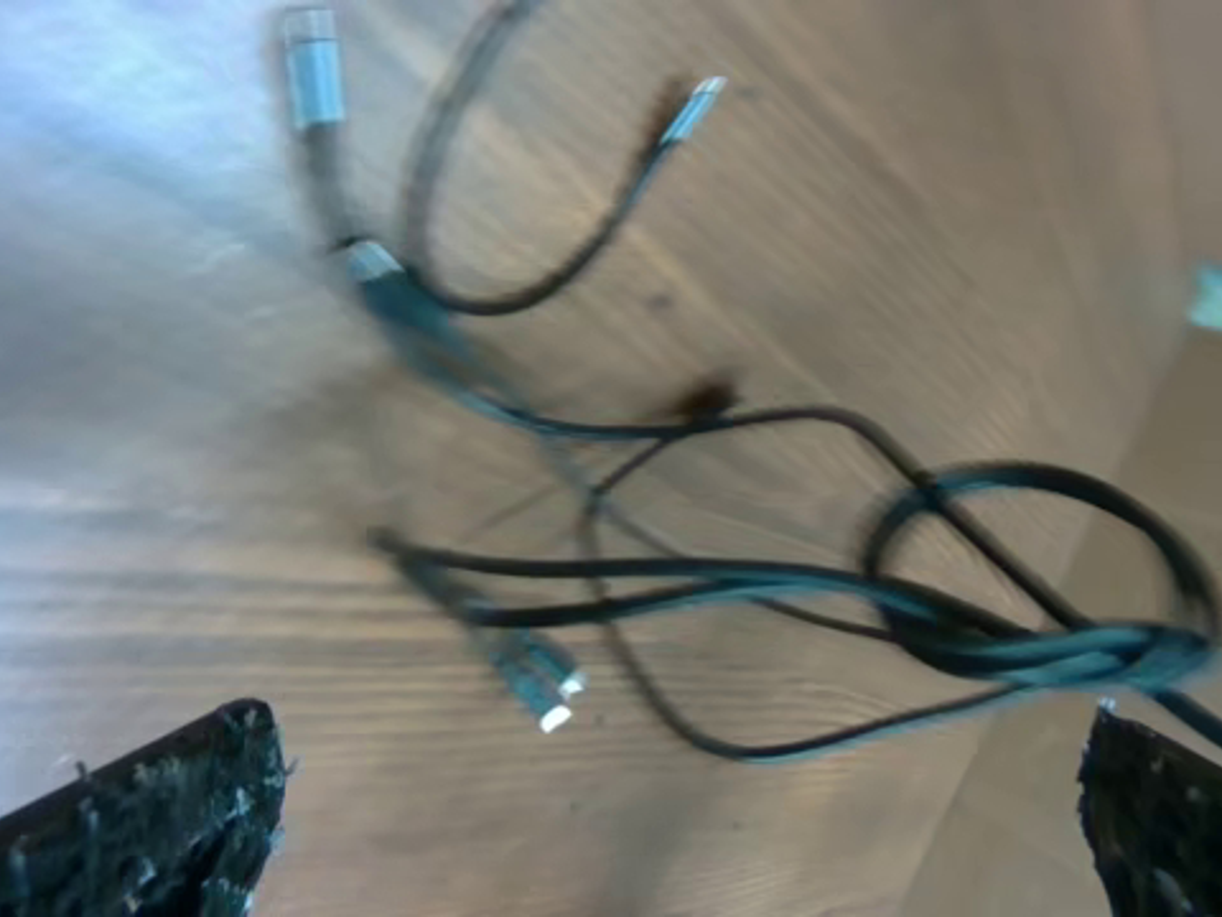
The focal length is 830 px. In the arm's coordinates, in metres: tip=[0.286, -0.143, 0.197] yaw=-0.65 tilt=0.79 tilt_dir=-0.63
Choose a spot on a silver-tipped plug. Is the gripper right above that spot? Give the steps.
Silver-tipped plug: pixel (322, 67)
Where the gripper would land: (156, 347)
Offset right in the image ≈ 0.057 m
Offset up in the image ≈ 0.070 m
Image right, in the arm's axes = (cos(yaw), sin(yaw)) = (cos(-0.65), sin(-0.65)) = (0.796, -0.605)
Image up, in the arm's axes = (-sin(yaw), cos(yaw)) = (0.605, 0.796)
Move = offset right · image right + offset up · image up = 0.057 · (0.796, -0.605) + 0.070 · (0.605, 0.796) = (0.088, 0.021) m
Goal = tip + move = (0.286, -0.143) + (0.088, 0.021) = (0.374, -0.122) m
Length of the move = √(0.088² + 0.021²) = 0.090 m
Lined up (within 0.02 m)? 0.090 ≥ 0.02, so no
